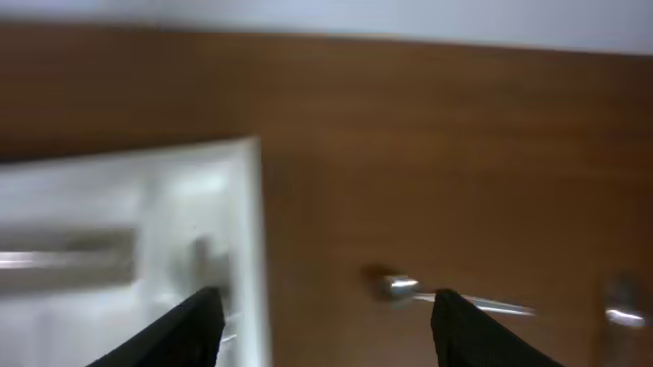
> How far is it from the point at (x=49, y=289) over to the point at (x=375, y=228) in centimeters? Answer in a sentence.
The point at (x=49, y=289) and the point at (x=375, y=228) sit about 27.7 centimetres from each other.
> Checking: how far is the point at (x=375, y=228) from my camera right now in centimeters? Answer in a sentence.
From the lens, the point at (x=375, y=228) is about 31.0 centimetres away.
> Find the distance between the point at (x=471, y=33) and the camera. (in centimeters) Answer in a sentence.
The distance from the camera to the point at (x=471, y=33) is 35.7 centimetres.
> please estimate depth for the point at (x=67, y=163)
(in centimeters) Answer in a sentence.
The distance between the lens and the point at (x=67, y=163) is 28.0 centimetres.
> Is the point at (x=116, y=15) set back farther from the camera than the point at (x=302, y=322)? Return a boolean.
true
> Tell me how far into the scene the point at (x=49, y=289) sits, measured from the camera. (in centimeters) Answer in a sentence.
From the lens, the point at (x=49, y=289) is about 26.4 centimetres away.
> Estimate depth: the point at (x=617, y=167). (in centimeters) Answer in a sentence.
The distance from the camera to the point at (x=617, y=167) comes out to 32.0 centimetres.
